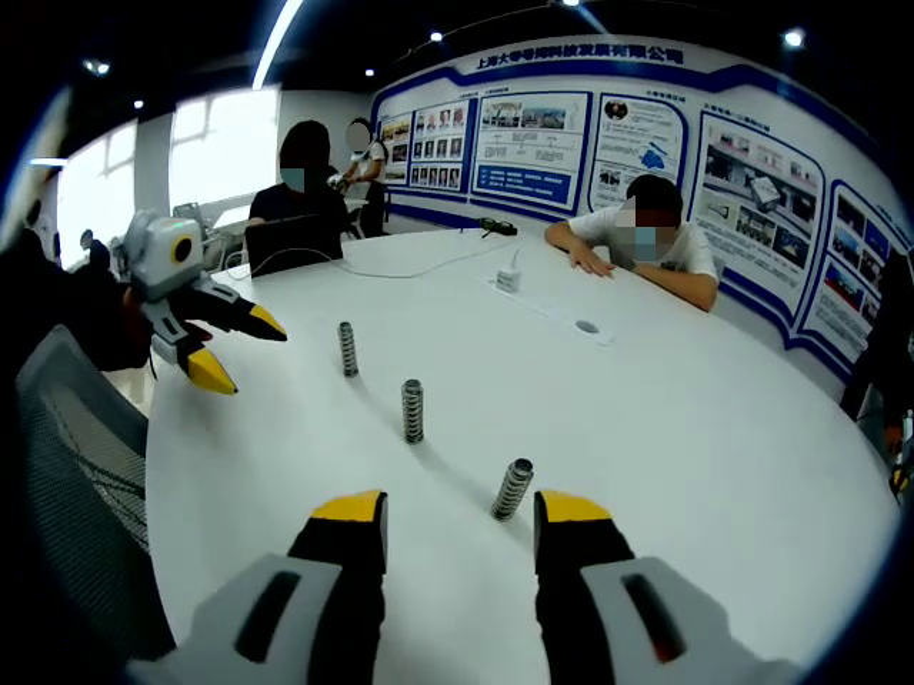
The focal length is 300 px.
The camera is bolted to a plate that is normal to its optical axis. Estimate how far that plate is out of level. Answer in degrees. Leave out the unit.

59

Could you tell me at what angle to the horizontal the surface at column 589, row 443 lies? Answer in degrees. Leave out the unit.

0

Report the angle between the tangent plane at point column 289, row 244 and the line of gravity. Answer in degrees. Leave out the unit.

9

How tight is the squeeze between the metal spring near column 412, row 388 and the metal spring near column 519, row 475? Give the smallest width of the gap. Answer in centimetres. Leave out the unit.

8.0

